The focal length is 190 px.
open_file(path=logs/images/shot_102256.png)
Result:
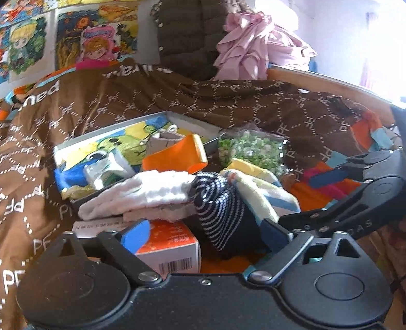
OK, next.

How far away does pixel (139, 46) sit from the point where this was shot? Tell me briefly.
The depth is 103.2 cm.

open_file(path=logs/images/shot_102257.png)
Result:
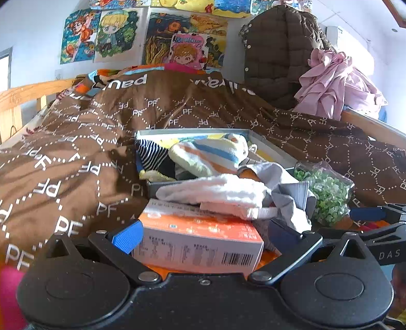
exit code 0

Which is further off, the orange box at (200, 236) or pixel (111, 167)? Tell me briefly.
Pixel (111, 167) is further away.

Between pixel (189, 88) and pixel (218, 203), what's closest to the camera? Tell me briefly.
Pixel (218, 203), it seems.

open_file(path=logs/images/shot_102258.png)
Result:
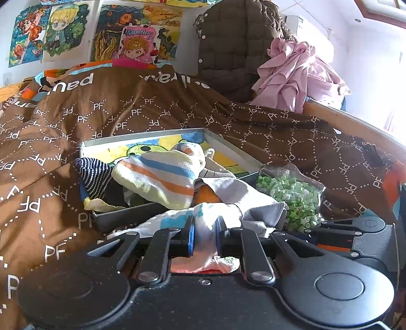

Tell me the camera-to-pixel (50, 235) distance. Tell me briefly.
Depth: 17.3 cm.

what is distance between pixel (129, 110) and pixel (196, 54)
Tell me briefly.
86.0 cm

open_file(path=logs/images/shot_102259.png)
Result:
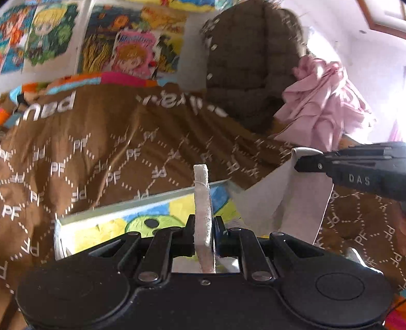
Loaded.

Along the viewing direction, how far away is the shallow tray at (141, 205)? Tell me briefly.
It's roughly 31.8 cm from the lens.

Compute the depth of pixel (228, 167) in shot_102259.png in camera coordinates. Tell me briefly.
That's 47.0 cm.

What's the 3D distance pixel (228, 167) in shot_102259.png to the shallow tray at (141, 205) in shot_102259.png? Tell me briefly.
Best guess: 23.7 cm.

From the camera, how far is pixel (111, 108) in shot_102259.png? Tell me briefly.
About 45.3 cm from the camera.

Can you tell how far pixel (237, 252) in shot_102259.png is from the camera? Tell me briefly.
Estimated at 9.0 cm.

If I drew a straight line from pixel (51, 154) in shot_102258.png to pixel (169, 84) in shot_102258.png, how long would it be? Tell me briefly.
Roughly 52.1 cm.

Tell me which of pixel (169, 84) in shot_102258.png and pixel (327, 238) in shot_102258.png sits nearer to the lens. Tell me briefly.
It's pixel (327, 238) in shot_102258.png.

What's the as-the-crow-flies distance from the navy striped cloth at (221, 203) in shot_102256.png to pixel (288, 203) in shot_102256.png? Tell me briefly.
They're about 10.9 cm apart.

